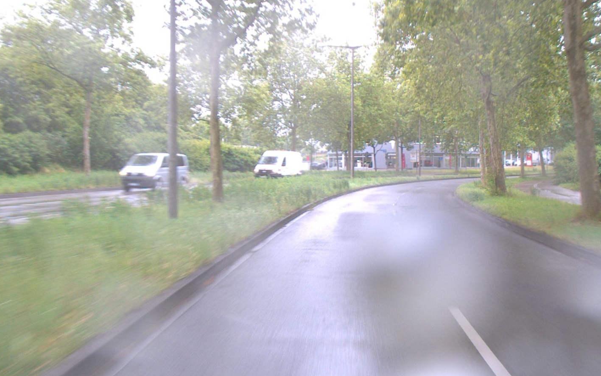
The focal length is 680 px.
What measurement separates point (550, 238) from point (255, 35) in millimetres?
12855

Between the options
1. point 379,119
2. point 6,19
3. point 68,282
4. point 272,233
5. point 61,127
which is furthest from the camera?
point 379,119

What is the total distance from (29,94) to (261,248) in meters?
43.9

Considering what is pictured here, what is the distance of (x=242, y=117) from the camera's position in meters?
58.1

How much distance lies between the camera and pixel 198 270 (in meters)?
9.06

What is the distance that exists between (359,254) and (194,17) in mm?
11425

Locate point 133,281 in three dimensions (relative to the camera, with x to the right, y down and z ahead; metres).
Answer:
(-1.83, 0.98, 7.68)

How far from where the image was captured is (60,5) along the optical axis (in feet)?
115

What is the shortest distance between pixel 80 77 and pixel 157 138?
23.3 m

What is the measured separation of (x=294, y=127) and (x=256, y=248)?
190 ft

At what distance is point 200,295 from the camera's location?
8.16 meters

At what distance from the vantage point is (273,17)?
76.1 feet

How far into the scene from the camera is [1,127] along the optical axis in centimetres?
4435

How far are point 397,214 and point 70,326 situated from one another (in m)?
16.6

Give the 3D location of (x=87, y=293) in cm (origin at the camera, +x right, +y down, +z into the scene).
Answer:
(-223, 104, 734)

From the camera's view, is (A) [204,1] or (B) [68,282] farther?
(A) [204,1]

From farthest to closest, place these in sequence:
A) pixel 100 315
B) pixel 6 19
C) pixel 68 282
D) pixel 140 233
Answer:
pixel 6 19 → pixel 140 233 → pixel 68 282 → pixel 100 315

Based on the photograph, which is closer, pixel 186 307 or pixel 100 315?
pixel 100 315

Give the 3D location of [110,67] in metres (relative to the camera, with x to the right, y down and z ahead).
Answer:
(-9.68, -5.89, 35.39)

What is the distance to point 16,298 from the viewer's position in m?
5.99

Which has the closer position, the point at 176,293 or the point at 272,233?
the point at 176,293

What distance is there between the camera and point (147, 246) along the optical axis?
10.3 metres

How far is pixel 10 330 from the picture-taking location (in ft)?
18.2
